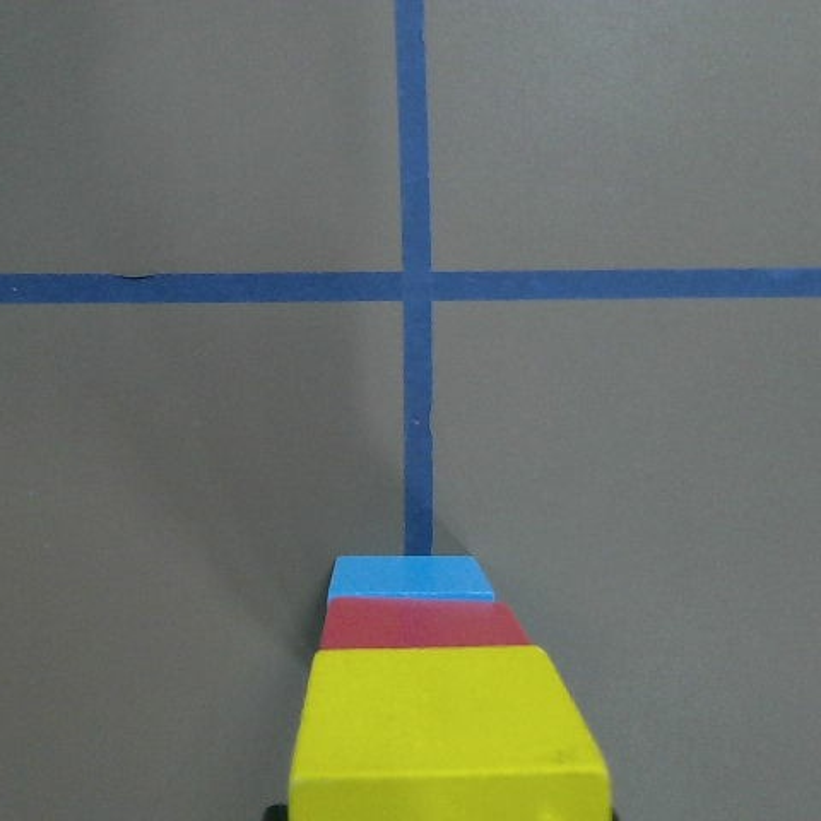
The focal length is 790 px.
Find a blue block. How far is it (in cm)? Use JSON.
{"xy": [389, 568], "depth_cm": 25.7}
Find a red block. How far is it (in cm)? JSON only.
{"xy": [358, 623], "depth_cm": 20.3}
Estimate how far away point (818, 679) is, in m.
0.277
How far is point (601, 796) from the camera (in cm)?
13.1
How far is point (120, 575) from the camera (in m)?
0.273
